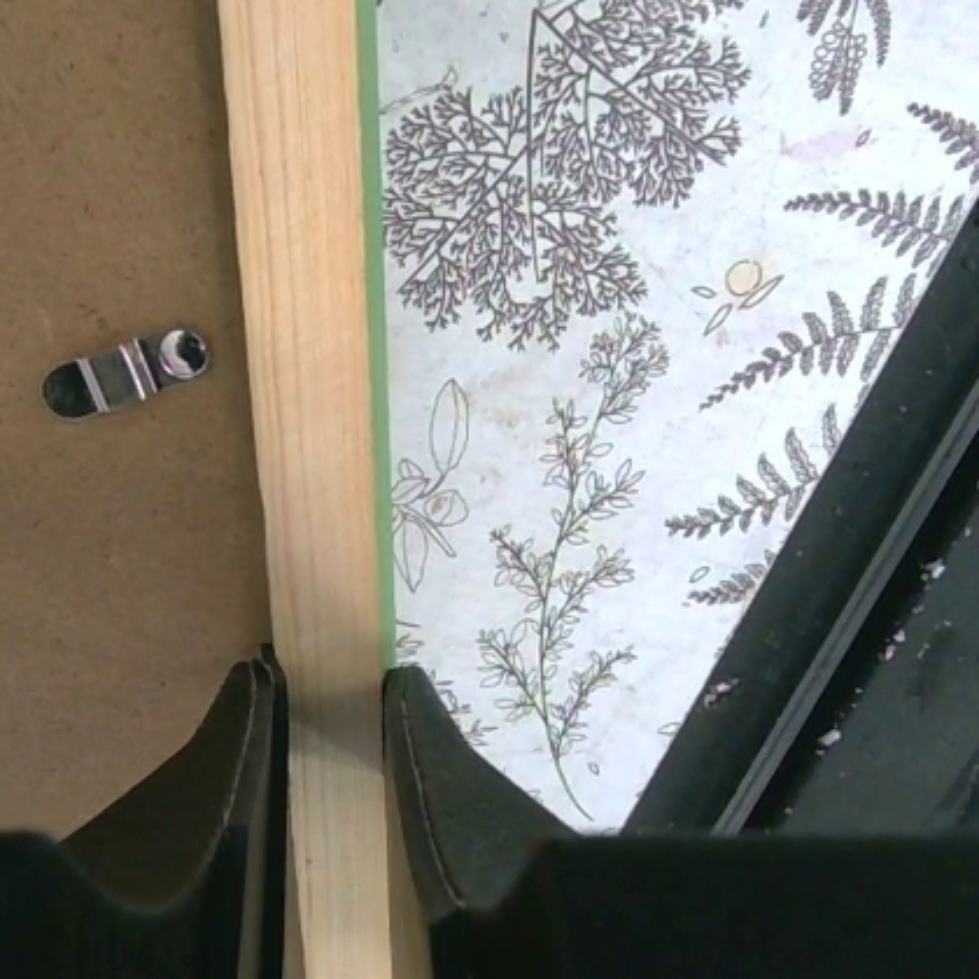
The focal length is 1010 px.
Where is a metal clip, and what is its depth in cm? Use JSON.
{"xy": [108, 381], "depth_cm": 18.7}
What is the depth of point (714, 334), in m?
0.212
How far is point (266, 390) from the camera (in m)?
0.143
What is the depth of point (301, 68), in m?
0.130
